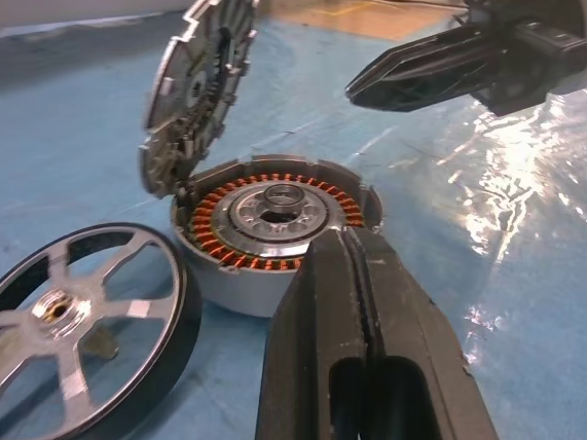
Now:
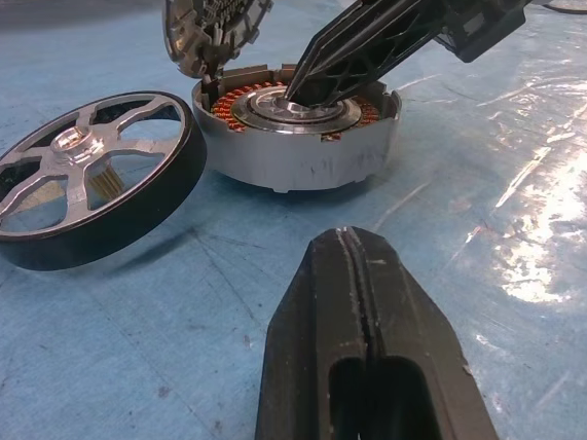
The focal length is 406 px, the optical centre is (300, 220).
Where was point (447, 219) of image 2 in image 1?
hidden
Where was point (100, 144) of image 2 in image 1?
[87, 308]
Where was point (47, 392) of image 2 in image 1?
out of view
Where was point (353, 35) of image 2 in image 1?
moved
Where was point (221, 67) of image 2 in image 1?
[192, 173]
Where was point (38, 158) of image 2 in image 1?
[13, 326]
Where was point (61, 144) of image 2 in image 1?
[41, 313]
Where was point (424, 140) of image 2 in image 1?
[398, 216]
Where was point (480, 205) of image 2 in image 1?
[466, 293]
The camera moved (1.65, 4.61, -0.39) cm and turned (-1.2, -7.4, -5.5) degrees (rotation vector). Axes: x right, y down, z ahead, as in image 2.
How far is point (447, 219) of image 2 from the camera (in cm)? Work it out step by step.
In image 1: hidden, so can't triangulate
Estimated depth ≈ 17.2 cm
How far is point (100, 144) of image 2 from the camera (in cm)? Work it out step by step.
In image 1: (87, 308)
Lens distortion: small
With the camera's turn undone = (87, 308) rotated by (1.2, 7.4, 5.5) degrees = (144, 277)
Shift in y = 277 − 144 = 133 px
Pixels from centre = 277 − 220 = 57 px
Depth = (focal length × move down − pixels from centre × move ahead) / shift = (406 × 4.61 − 57 × (-0.39)) / 133 = (1871.66 − (-22.23)) / 133 = 1893.89 / 133 = 14.2 cm
